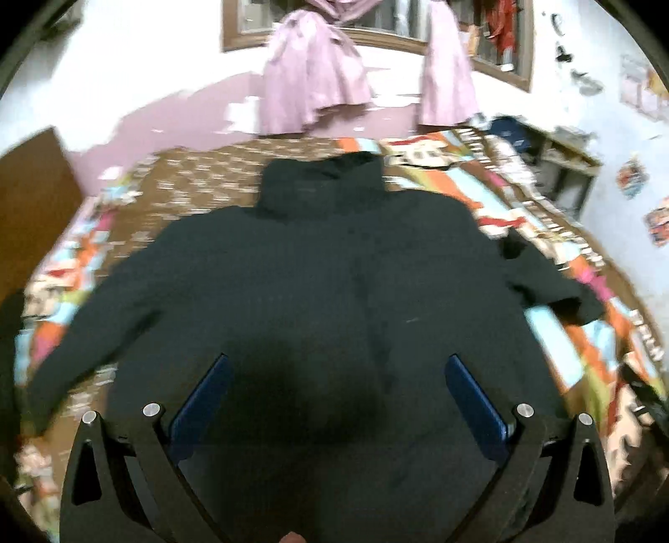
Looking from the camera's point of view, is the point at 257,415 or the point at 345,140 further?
the point at 345,140

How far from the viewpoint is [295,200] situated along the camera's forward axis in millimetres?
408

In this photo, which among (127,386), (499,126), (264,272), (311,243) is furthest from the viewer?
(499,126)

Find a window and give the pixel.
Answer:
[376,25]

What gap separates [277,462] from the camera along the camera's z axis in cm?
16.1

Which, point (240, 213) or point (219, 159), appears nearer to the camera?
point (240, 213)

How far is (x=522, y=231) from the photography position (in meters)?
0.538

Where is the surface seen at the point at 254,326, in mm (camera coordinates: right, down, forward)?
(-85, 48, 258)

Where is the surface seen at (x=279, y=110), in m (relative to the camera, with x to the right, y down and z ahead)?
(-0.229, -0.690, 0.851)

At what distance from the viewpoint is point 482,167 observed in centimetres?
78.8

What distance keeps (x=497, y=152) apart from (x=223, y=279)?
1.212 m

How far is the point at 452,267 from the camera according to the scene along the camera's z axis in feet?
1.037

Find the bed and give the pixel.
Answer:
(494, 208)

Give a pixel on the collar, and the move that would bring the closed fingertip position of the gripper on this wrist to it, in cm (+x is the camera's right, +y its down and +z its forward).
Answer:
(322, 183), offset (-2.3, -20.3, 29.1)

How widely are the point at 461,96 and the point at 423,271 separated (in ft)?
3.932

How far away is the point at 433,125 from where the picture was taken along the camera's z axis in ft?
3.445

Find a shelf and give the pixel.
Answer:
(560, 163)

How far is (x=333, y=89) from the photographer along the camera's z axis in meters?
0.813

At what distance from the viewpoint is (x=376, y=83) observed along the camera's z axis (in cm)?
89.1

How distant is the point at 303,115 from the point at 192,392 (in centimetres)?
103.1
